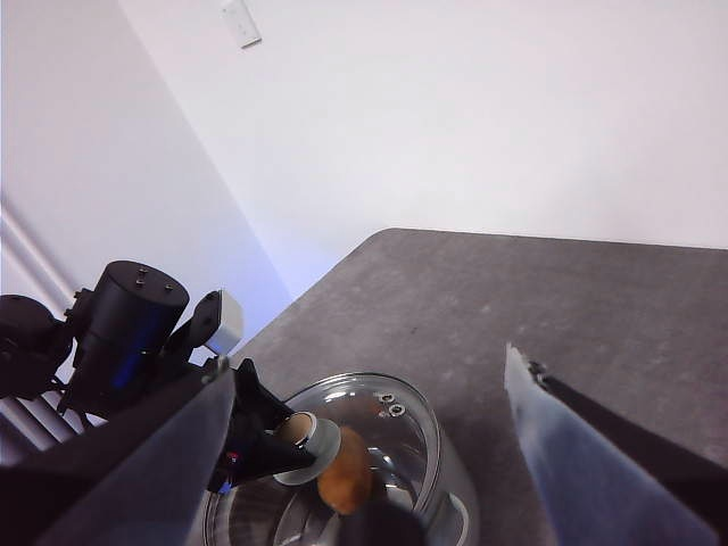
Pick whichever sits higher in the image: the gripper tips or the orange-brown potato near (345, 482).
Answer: the gripper tips
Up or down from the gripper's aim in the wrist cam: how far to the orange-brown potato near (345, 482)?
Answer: 0.300 meters down
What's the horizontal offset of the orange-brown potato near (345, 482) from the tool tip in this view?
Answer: 0.026 meters to the left
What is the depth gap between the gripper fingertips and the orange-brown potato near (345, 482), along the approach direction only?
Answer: 0.276 meters
